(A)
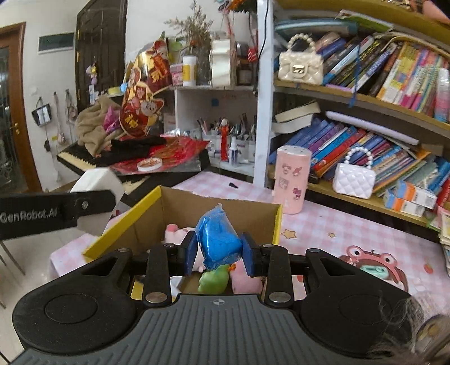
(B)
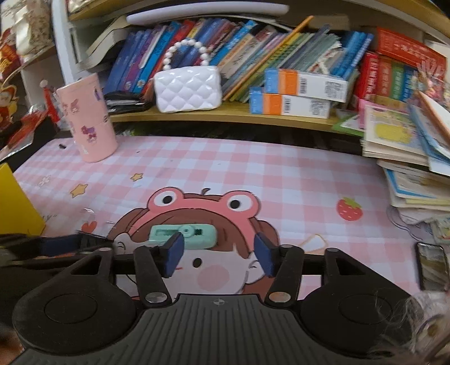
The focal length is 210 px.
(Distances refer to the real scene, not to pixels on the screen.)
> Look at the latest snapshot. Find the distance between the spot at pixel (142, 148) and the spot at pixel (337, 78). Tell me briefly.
Roughly 37.8 cm in a straight line.
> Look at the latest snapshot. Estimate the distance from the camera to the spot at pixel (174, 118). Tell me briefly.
About 39.1 cm.
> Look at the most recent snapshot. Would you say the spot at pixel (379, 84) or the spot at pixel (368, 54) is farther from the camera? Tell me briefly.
The spot at pixel (379, 84), by depth.
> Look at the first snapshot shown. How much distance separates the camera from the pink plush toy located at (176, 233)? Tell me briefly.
Estimated at 34.2 cm.
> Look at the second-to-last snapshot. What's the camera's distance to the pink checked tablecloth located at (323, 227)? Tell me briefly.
Looks like 46.6 cm.
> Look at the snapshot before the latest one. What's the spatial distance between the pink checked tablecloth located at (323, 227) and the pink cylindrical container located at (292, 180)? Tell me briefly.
About 14.5 cm, straight-line.
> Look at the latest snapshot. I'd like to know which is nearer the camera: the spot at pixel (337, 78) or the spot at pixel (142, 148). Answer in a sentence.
I'd say the spot at pixel (337, 78).
